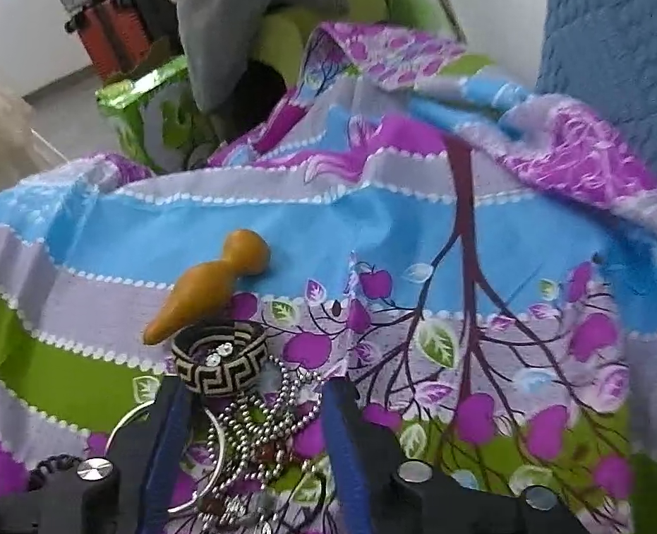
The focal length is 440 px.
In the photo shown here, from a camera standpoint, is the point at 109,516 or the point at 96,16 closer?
the point at 109,516

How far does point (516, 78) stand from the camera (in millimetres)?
304

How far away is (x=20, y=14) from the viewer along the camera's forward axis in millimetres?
1519

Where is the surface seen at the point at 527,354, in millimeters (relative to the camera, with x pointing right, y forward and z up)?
(99, 193, -41)

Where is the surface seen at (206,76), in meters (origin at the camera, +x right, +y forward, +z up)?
(-0.166, 0.564, 0.276)

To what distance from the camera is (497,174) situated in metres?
0.253

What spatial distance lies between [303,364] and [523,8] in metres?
0.440

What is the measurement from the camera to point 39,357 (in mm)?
226

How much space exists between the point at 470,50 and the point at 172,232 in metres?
0.335

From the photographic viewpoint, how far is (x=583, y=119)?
197 mm

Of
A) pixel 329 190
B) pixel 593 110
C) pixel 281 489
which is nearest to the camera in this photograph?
pixel 281 489

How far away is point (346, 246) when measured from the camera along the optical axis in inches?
9.78

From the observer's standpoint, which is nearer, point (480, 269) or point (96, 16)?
point (480, 269)

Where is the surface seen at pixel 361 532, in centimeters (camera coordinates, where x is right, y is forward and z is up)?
(0.8, 6.8, -4.8)

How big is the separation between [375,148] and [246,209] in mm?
97

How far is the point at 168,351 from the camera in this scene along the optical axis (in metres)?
0.222

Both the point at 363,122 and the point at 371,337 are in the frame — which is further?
the point at 363,122

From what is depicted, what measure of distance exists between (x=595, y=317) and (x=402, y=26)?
0.566 m

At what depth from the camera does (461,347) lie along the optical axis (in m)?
0.205

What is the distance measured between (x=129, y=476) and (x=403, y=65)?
1.457ft

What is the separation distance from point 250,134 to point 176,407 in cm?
54.1

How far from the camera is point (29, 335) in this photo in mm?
234

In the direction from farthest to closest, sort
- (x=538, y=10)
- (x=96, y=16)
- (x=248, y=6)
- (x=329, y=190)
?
1. (x=96, y=16)
2. (x=248, y=6)
3. (x=538, y=10)
4. (x=329, y=190)
